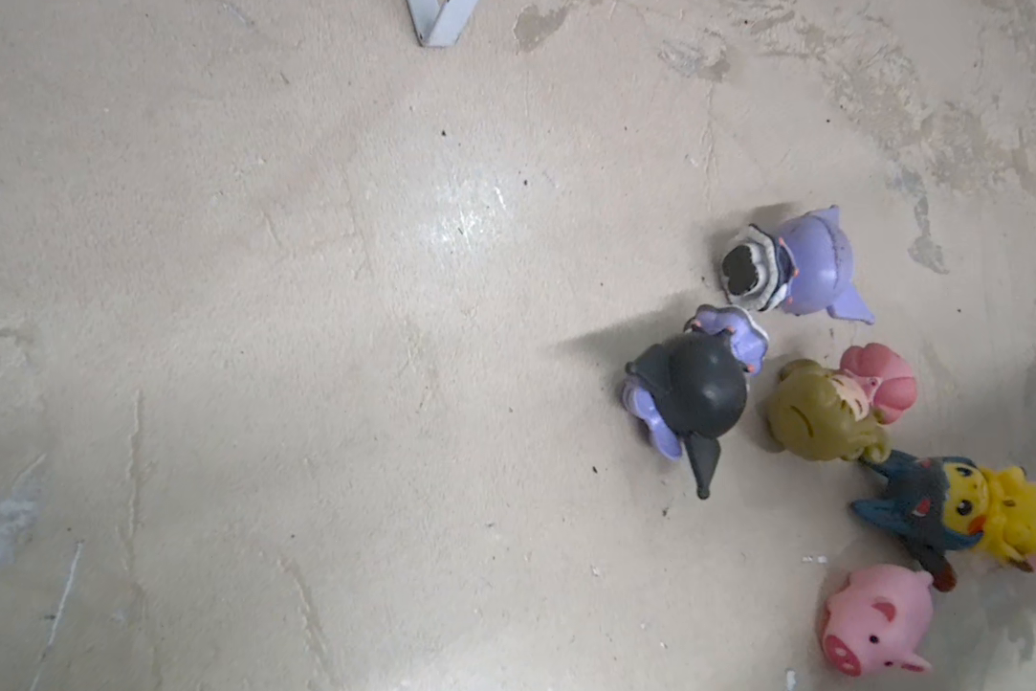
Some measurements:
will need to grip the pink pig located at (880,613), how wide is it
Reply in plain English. The breadth of the pink pig located at (880,613) is about 3.9 centimetres.
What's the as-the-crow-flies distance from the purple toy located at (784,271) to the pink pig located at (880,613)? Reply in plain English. Between the purple toy located at (784,271) and the pink pig located at (880,613), the distance is 12.9 centimetres.
